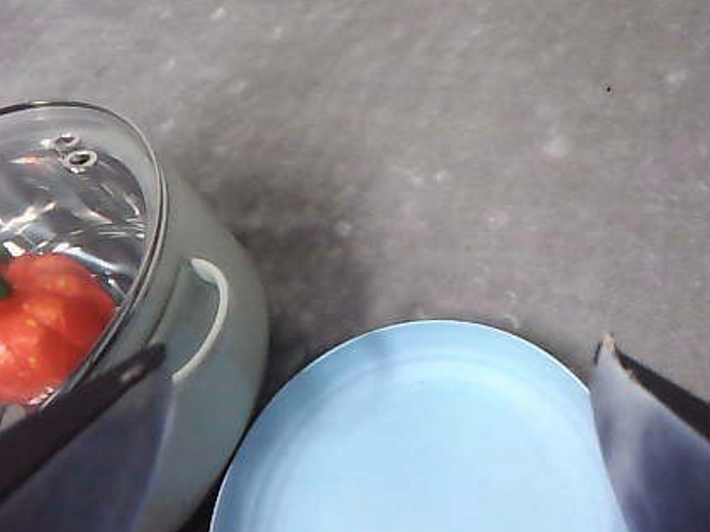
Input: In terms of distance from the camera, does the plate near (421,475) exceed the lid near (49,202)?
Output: No.
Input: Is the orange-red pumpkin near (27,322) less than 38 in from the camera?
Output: Yes.
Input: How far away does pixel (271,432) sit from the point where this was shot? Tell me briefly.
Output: 16.1 in, roughly.
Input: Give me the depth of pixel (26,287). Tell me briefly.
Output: I'd estimate 16.1 in.
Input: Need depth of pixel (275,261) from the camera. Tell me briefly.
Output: 19.6 in, roughly.
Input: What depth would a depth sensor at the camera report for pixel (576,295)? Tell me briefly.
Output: Somewhere near 16.1 in.
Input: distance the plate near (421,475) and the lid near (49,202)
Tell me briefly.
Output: ~10.5 in
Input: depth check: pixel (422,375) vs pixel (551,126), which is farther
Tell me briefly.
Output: Pixel (551,126) is further away.
